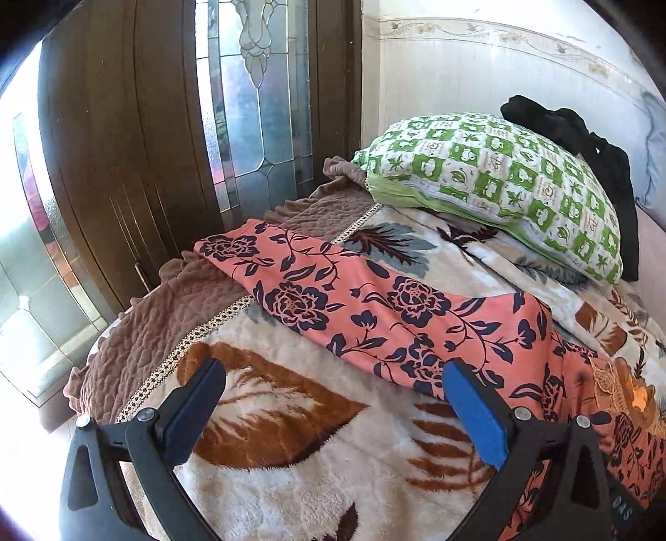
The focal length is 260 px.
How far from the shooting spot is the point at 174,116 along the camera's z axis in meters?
0.42

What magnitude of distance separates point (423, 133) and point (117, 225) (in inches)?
26.58

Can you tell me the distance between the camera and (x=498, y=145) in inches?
10.87

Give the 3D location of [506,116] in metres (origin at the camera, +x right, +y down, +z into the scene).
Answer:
(0.327, -0.318, 0.314)

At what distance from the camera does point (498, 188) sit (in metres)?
0.29

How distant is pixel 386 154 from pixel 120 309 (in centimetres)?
73.3

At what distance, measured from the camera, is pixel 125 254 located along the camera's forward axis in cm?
48.0

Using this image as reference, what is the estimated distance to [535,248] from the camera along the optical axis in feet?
1.03

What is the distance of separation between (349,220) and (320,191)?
10.7 cm

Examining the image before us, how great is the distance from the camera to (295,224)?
0.38 meters

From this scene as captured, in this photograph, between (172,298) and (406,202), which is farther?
(406,202)

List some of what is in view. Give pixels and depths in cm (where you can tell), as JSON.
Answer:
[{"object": "leaded-glass door", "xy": [258, 104]}, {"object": "black cloth", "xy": [583, 133]}, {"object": "cream leaf-print blanket", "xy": [291, 478], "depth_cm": 13.7}, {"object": "brown quilted bedspread", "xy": [166, 308], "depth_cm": 24.4}, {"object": "coral floral garment", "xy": [374, 308], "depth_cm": 25.0}, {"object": "green checked pillow", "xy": [499, 175], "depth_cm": 28.1}]

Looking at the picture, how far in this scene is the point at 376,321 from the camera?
0.787 feet

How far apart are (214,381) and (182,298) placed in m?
0.20

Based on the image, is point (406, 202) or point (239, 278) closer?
point (239, 278)

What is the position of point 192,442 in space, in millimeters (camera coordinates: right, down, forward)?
(-50, 56, 69)

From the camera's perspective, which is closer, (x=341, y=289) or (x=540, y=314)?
(x=540, y=314)

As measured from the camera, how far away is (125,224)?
1.481ft
